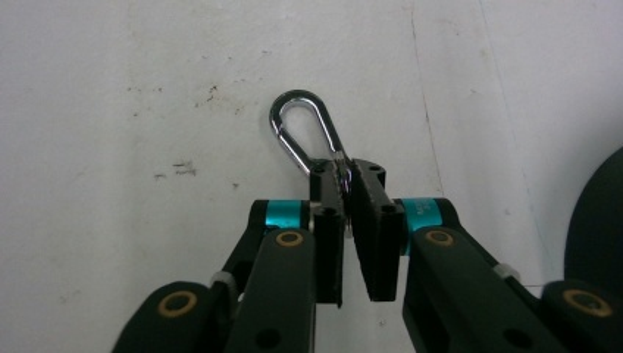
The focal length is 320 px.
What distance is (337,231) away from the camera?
75mm

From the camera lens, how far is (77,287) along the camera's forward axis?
112mm

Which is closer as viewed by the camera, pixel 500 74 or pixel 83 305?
pixel 83 305

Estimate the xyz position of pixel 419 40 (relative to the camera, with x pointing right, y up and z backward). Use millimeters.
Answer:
(49, 61, -143)

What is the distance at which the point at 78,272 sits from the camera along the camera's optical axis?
11.3 centimetres

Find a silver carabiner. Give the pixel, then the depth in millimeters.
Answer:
(301, 133), 130 millimeters

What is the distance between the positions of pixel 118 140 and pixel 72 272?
0.051 metres

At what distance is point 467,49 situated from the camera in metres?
0.144

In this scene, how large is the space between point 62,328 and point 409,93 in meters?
0.157

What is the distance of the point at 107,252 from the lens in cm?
11.5

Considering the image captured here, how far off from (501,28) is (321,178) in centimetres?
12.3

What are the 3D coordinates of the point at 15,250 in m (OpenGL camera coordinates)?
(-0.106, -0.027, -0.113)

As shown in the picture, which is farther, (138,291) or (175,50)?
(175,50)

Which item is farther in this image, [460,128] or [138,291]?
[460,128]

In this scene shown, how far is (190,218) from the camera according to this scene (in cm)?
12.0

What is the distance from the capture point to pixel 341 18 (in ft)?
0.467

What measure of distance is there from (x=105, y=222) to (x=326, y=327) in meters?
0.090

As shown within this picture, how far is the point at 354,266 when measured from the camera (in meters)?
0.119
